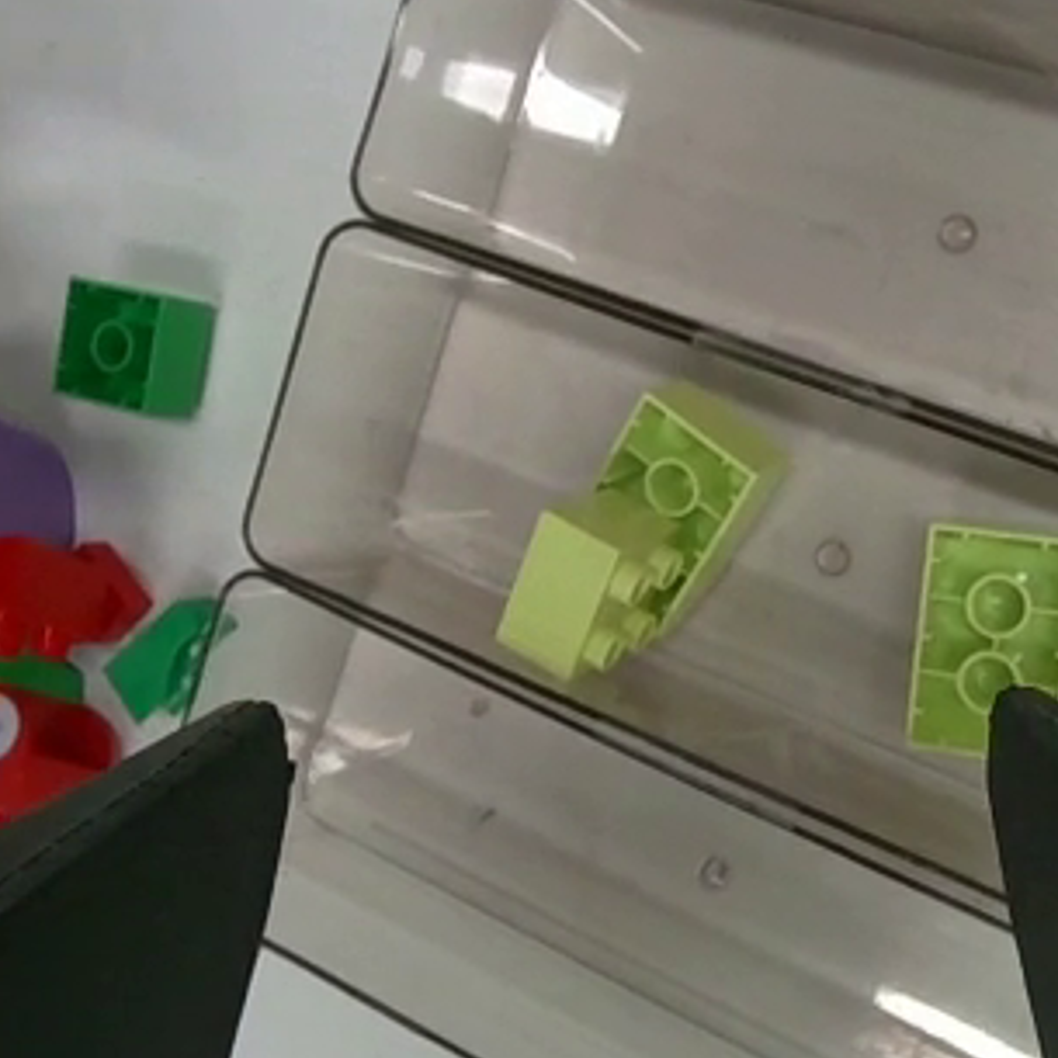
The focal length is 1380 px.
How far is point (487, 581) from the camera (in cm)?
34.7
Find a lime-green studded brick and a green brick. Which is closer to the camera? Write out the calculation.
Lime-green studded brick: pixel (997, 626), depth ≈ 28.6 cm
Green brick: pixel (133, 345), depth ≈ 35.3 cm
Comparison: 28.6 < 35.3
Answer: lime-green studded brick
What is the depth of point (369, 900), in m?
0.363
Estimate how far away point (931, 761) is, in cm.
31.3
